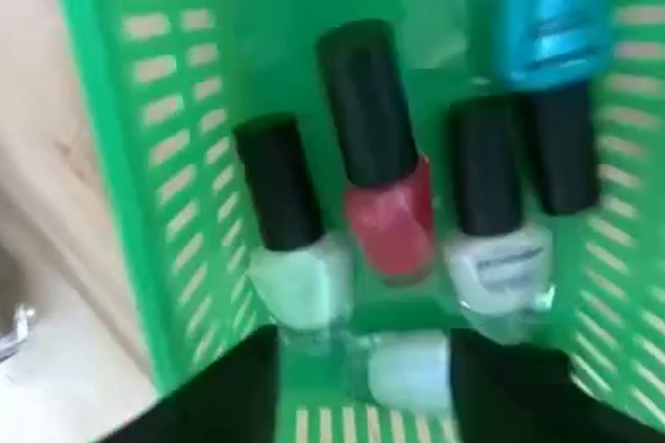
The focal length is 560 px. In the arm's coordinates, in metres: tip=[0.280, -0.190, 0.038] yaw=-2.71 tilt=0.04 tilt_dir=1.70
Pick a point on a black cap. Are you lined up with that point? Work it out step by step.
Black cap: at (364, 88)
Going straight down, the gripper lands at: (358, 279)
Gap right in the picture ≈ 0.000 m
Gap up in the picture ≈ 0.047 m
Picture right, in the arm's axes = (cos(yaw), sin(yaw)) = (cos(-2.71), sin(-2.71)) = (-0.908, -0.418)
Picture up, in the arm's axes = (-sin(yaw), cos(yaw)) = (0.418, -0.908)
Move = gap right × picture right + gap up × picture up = 0.000 × (-0.908, -0.418) + 0.047 × (0.418, -0.908) = (0.020, -0.043) m
New position = tip + move = (0.280, -0.190) + (0.020, -0.043) = (0.300, -0.233) m
Length of the move = √(0.020² + (-0.043)²) = 0.047 m
Lined up (within 0.02 m)? 0.047 ≥ 0.02, so no
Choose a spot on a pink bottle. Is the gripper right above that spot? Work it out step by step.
Pink bottle: at (387, 199)
Going straight down, the gripper lands at: (358, 279)
Gap right in the picture ≈ 0.005 m
Gap up in the picture ≈ 0.023 m
Picture right, in the arm's axes = (cos(yaw), sin(yaw)) = (cos(-2.71), sin(-2.71)) = (-0.908, -0.418)
Picture up, in the arm's axes = (-sin(yaw), cos(yaw)) = (0.418, -0.908)
Move = gap right × picture right + gap up × picture up = 0.005 × (-0.908, -0.418) + 0.023 × (0.418, -0.908) = (0.005, -0.023) m
New position = tip + move = (0.280, -0.190) + (0.005, -0.023) = (0.285, -0.213) m
Length of the move = √(0.005² + (-0.023)²) = 0.024 m
Lined up (within 0.02 m)? 0.024 ≥ 0.02, so no
